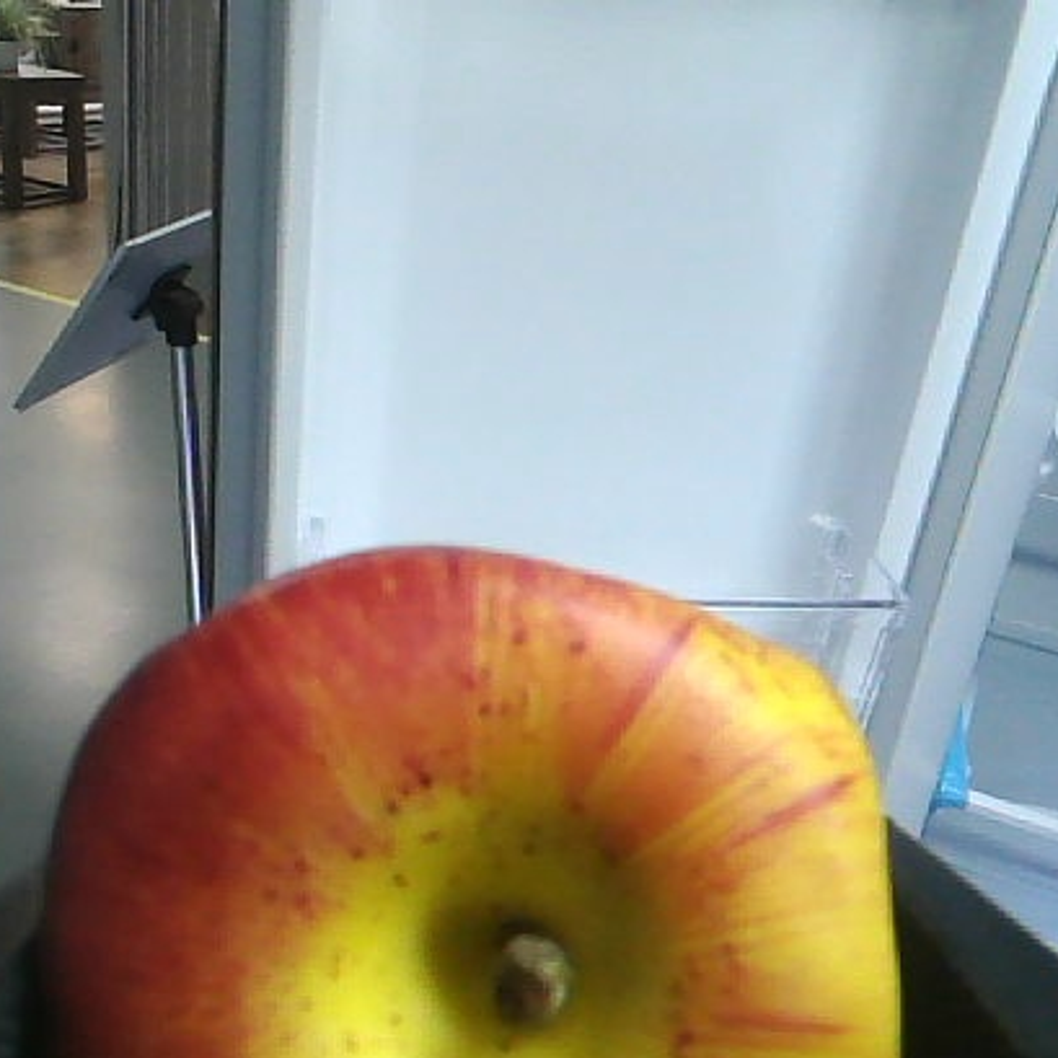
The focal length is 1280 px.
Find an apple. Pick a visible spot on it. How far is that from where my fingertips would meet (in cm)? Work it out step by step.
Where the fingertips would meet: pixel (503, 897), depth ≈ 12.0 cm
Apple: pixel (479, 906), depth ≈ 9.0 cm
Forward = object depth - fingertip depth = 9.0 - 12.0 = -3.0 cm
Right of the fingertips ≈ -0.2 cm
Down from the fingertips ≈ -0.7 cm
Straight-line distance = √(forward² + right² + down²) = √((-3.0)² + (-0.2)² + (-0.7)²) = 3.1 cm
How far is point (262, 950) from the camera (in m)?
0.087
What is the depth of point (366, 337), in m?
0.561
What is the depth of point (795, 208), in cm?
56.7
